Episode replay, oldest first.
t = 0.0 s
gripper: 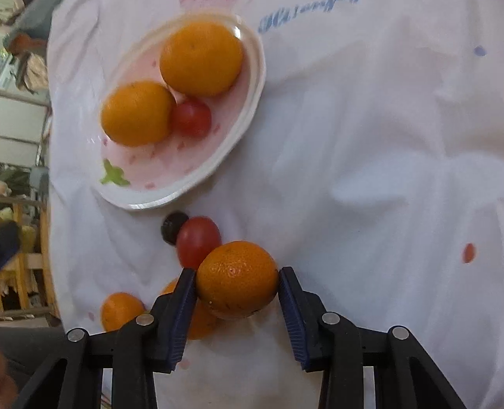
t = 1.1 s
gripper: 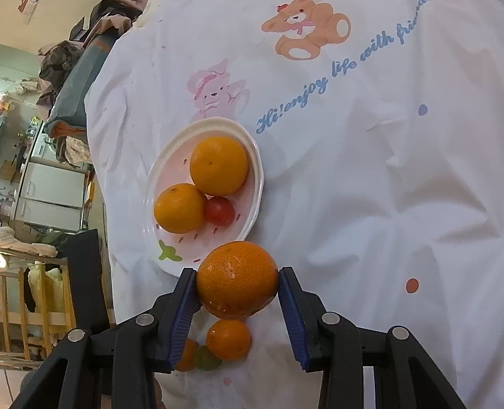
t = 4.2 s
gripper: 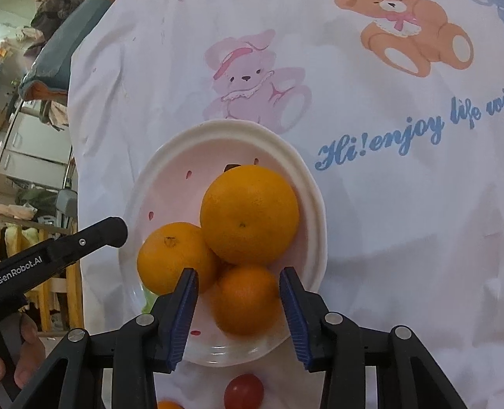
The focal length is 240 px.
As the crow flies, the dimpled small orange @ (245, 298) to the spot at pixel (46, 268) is 11.8 centimetres.
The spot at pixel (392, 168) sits 13.2 centimetres from the camera.
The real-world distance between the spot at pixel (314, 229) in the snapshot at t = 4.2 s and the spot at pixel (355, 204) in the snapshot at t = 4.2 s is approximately 3.2 centimetres.
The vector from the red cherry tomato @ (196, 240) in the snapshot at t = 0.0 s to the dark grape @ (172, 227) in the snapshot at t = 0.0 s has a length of 3.0 centimetres.
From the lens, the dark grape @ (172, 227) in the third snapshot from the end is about 16.9 centimetres away.
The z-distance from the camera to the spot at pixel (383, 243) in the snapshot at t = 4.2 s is 12.6 centimetres.
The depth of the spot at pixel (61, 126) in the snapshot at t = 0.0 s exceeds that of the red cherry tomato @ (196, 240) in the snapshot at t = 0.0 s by 10.3 centimetres.
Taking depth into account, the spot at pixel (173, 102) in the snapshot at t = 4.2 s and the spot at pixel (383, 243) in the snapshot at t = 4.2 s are 24.8 centimetres apart.
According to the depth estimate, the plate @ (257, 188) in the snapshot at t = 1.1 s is 22.9 centimetres from the camera.
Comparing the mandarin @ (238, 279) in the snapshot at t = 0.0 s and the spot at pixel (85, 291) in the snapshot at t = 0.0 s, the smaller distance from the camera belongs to the mandarin @ (238, 279) in the snapshot at t = 0.0 s.
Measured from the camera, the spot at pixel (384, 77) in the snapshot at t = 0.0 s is 11.7 centimetres away.
